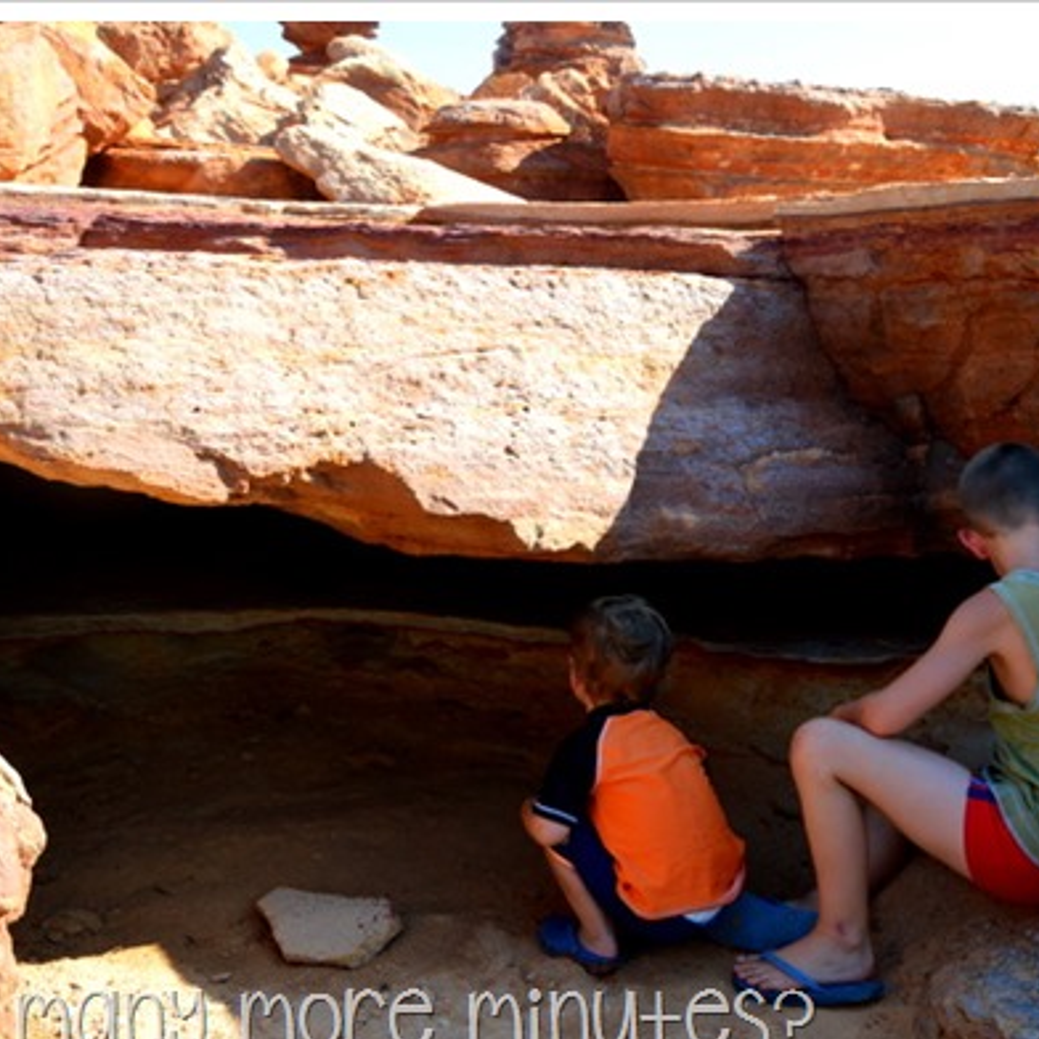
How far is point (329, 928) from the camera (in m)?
3.18
